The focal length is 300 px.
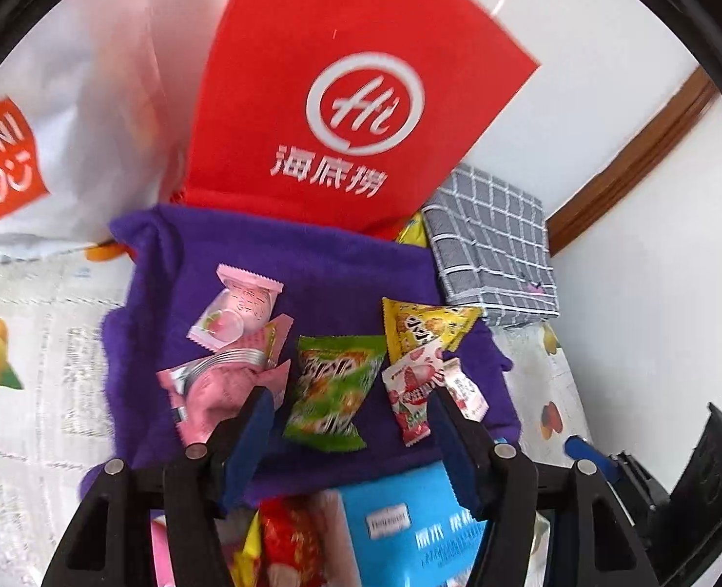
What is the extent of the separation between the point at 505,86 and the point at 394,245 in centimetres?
19.3

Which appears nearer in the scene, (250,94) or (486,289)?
(250,94)

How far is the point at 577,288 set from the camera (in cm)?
55.4

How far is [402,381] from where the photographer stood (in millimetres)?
234

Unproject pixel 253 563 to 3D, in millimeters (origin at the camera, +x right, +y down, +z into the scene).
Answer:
(-52, 132, 95)

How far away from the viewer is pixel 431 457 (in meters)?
0.187

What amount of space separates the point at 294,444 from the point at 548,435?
0.348 metres

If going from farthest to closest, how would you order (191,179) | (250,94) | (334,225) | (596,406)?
(596,406) > (334,225) > (191,179) > (250,94)

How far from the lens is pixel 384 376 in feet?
0.737

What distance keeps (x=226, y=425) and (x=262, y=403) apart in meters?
0.019

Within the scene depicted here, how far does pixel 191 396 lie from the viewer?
0.130 metres

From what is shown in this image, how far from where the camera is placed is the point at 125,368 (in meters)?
0.126

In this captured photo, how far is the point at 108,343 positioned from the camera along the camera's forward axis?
0.131 meters

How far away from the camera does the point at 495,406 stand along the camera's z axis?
10.38 inches

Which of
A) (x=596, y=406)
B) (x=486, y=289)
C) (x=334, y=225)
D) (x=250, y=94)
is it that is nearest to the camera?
(x=250, y=94)

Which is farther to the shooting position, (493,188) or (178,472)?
(493,188)

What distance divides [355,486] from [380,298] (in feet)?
0.613

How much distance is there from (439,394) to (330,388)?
86mm

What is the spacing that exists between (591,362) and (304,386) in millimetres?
654

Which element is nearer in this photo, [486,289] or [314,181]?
[314,181]

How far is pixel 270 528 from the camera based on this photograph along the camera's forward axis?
114 mm

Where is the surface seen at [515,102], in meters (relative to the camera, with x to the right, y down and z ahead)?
(0.211, -0.263, 0.307)

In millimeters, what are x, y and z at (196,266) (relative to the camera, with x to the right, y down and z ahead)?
(-131, -23, 213)
